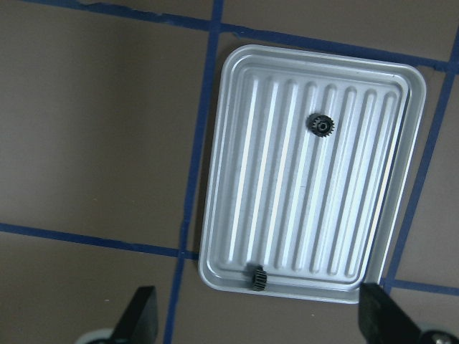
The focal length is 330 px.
fingertips—the gear at (320,125) distance?
Options: 36 cm | 22 cm | 8 cm | 13 cm
22 cm

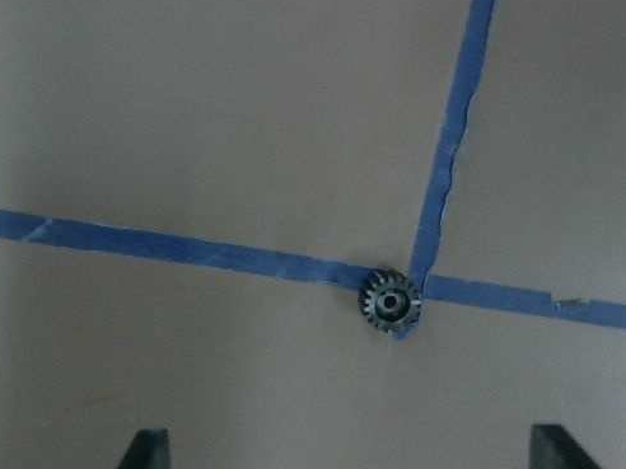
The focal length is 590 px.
fingertips—the gear distance?
Options: 14 cm | 3 cm | 7 cm
7 cm

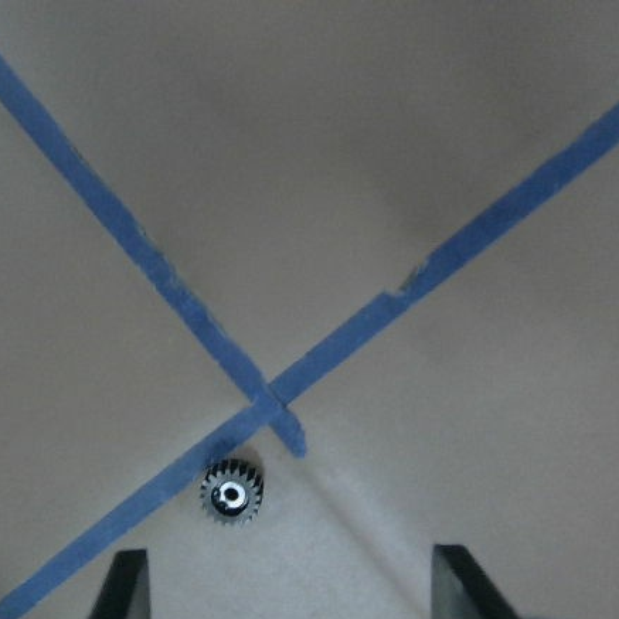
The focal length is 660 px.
fingertips—the gear distance?
Options: 4 cm | 2 cm | 8 cm
8 cm

